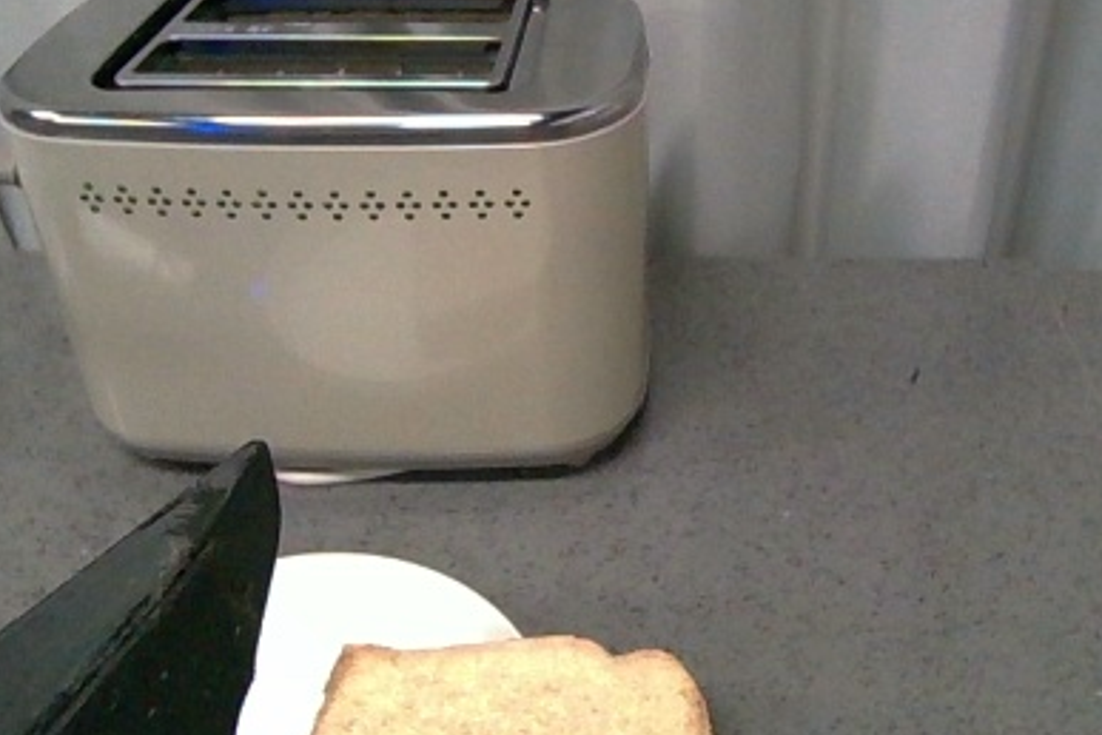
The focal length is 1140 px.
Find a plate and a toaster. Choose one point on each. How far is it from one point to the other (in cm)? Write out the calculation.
Plate: at (331, 602), depth ≈ 43.3 cm
Toaster: at (337, 206), depth ≈ 41.8 cm
Offset in the image plane ≈ 15.2 cm
Depth offset = 43.3 - 41.8 = 1.5 cm
Distance = √(offset in the image plane² + depth offset²) = √(15.2² + 1.5²) = 15.3 cm
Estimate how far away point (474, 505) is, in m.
0.490
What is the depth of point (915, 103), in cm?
63.4
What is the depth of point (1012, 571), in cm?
45.6
